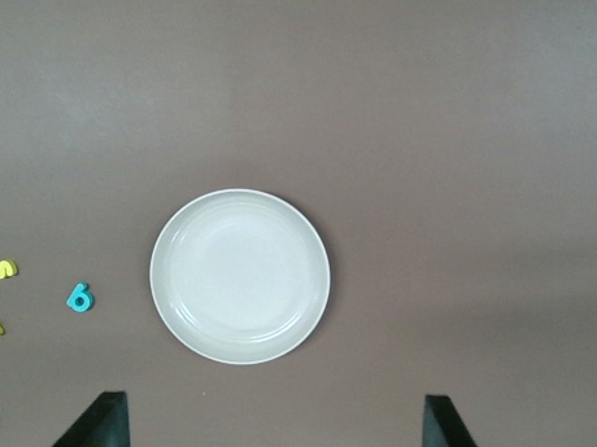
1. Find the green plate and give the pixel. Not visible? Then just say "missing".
missing
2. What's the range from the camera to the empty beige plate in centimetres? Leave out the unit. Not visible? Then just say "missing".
57.3
